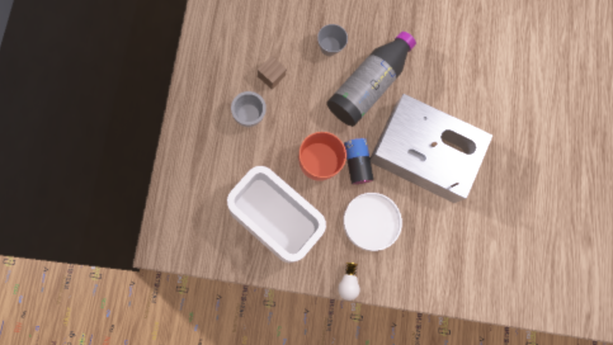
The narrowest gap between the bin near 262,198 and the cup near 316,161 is 3.4 cm.
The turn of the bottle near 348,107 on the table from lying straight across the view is 49°.
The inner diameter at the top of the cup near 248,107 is 4.2 cm.
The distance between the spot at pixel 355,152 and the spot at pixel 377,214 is 9.6 cm.
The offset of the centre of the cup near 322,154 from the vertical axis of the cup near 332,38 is 18.1 cm.
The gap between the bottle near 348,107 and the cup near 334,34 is 3.5 cm.
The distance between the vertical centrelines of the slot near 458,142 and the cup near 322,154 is 19.4 cm.
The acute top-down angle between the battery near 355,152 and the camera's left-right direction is 81°.
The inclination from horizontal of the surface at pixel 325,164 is 0°.
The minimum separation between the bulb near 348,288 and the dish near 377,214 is 2.4 cm.
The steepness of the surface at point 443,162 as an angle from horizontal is 0°.
